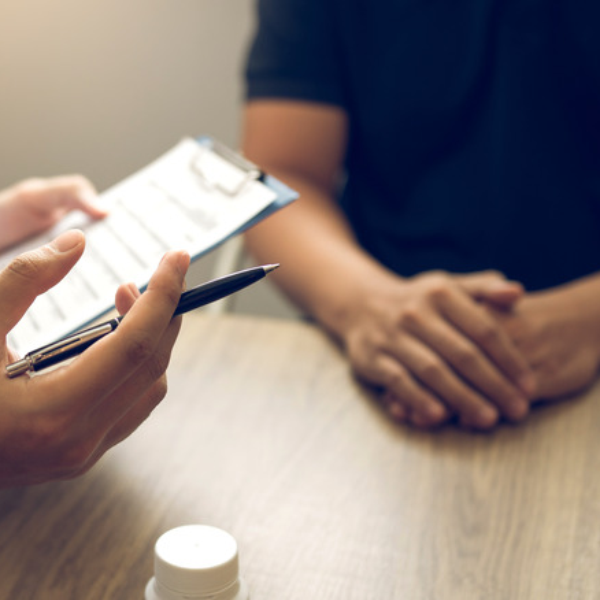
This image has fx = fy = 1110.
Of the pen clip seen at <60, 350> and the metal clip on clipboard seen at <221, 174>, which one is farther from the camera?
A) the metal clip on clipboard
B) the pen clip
A) the metal clip on clipboard
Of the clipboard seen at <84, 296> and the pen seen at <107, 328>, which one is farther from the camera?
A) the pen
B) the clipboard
B) the clipboard
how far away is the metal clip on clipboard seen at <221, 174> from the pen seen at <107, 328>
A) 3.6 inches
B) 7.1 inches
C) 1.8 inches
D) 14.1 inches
B) 7.1 inches
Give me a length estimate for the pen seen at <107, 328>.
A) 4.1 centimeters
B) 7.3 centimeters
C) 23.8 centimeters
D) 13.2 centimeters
D) 13.2 centimeters
